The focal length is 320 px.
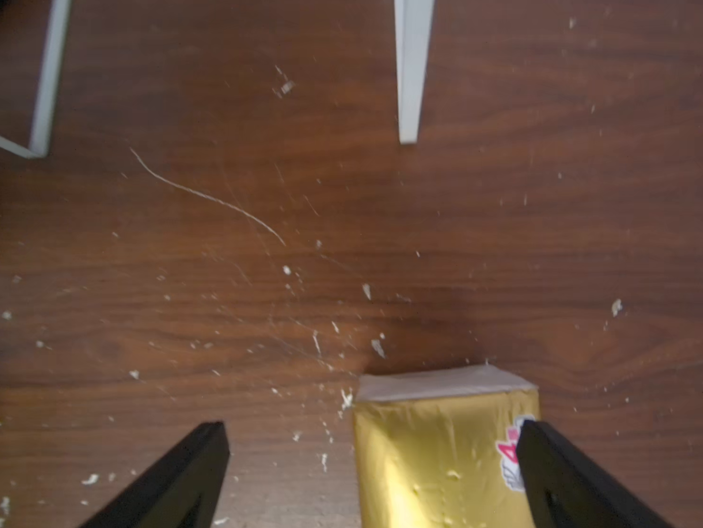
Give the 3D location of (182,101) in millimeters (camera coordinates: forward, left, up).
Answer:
(262, 138, 124)

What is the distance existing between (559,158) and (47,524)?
0.416 m

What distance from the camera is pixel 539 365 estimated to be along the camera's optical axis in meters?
0.206

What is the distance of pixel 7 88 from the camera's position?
277 millimetres

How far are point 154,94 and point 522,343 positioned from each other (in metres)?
0.333

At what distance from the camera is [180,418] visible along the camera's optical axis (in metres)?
0.217

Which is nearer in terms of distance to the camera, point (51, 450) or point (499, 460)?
point (499, 460)

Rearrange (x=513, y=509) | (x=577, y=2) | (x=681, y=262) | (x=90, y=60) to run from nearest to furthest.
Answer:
(x=513, y=509)
(x=681, y=262)
(x=577, y=2)
(x=90, y=60)

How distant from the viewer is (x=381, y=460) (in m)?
0.134

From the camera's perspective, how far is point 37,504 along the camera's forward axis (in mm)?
213

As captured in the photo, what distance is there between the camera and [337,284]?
0.225 meters

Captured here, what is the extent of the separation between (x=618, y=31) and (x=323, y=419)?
350 millimetres

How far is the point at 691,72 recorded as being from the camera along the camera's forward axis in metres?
0.235

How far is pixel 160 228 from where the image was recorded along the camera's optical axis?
243 millimetres

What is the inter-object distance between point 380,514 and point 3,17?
0.472 m

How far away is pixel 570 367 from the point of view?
205mm

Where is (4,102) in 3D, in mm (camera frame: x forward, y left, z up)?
(274, 293, 127)

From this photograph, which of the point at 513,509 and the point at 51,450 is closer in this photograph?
the point at 513,509

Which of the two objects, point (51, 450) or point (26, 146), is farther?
point (26, 146)

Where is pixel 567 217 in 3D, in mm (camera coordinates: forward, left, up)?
(223, -152, 31)

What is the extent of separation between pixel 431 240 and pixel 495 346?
0.257 feet

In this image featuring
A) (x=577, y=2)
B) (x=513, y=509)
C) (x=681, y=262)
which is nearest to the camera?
(x=513, y=509)
